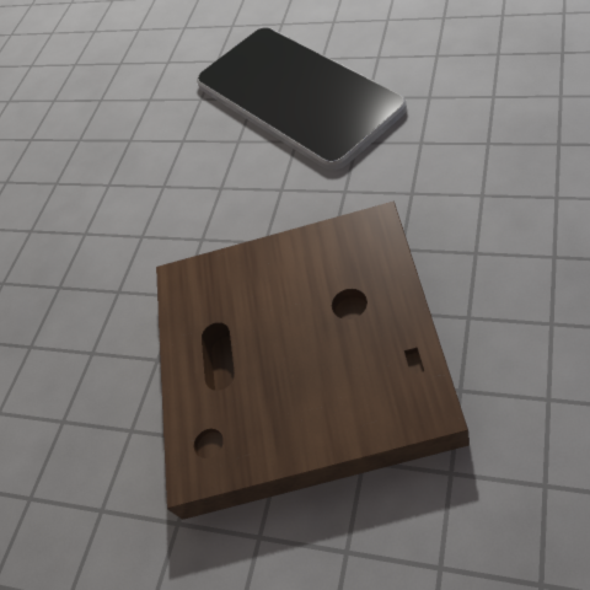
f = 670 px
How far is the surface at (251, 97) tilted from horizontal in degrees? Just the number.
0
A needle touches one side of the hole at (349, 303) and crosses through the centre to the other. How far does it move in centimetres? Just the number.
1.9
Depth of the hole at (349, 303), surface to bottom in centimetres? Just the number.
0.9
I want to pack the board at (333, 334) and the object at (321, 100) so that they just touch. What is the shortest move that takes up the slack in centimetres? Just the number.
5.3
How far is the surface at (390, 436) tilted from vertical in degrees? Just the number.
90
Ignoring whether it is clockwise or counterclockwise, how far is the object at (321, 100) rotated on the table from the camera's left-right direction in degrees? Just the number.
47
